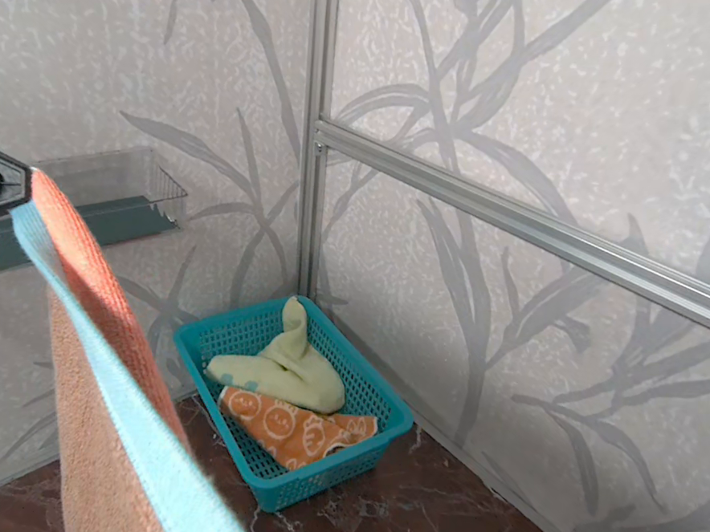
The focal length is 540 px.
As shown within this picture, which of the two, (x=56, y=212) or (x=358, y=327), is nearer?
(x=56, y=212)

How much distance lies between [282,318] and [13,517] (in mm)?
509

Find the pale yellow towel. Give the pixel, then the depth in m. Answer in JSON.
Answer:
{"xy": [291, 366], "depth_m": 0.900}

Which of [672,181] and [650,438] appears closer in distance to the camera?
[672,181]

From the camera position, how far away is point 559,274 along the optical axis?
0.721 meters

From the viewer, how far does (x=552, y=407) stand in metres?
0.779

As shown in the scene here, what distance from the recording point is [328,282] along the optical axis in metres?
1.074

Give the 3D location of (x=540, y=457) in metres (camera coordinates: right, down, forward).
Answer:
(0.260, 0.261, 0.812)

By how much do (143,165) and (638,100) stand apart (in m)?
0.634

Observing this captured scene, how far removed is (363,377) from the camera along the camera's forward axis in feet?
2.862

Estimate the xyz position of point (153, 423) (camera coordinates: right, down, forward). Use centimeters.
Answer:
(-4.7, 3.4, 12.0)

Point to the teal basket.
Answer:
(384, 431)

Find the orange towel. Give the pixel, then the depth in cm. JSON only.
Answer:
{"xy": [291, 431], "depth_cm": 82.1}

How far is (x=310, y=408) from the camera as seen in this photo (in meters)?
0.868

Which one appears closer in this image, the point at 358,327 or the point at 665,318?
the point at 665,318

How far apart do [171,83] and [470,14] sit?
1.359ft

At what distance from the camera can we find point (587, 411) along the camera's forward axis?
73.9 cm

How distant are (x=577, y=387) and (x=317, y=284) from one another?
0.524 meters

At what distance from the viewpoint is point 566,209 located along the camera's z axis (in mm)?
691

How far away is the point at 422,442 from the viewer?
2.920 feet
